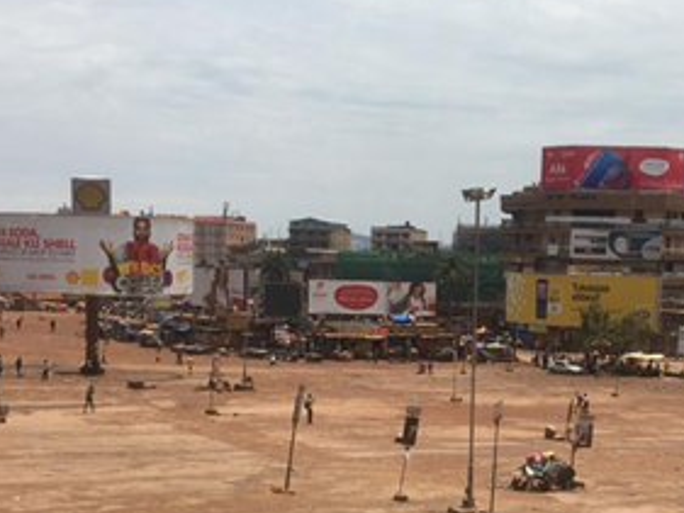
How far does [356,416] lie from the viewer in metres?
54.1

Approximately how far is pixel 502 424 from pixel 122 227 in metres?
33.5

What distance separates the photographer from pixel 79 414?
52.2m

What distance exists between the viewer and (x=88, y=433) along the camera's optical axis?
1801 inches

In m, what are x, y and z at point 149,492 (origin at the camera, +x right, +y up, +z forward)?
(-5.31, -6.57, 32.97)

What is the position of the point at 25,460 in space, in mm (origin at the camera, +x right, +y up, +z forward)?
(-10029, -6557, 38364)

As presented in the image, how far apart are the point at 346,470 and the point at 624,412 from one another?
1010 inches

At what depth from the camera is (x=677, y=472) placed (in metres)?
39.1

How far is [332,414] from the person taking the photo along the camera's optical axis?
5476 centimetres

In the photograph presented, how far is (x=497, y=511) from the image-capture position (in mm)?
31258

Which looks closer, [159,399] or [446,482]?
[446,482]

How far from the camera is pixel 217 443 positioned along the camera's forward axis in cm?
4412

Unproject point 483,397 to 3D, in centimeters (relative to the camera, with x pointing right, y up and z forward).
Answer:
(785, -786, 6498)

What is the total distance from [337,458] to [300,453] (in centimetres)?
163

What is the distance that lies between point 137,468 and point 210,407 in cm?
1725

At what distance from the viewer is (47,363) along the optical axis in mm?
73727

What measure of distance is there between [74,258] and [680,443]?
4305 centimetres

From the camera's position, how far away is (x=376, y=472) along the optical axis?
37.8m

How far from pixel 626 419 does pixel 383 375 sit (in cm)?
2422
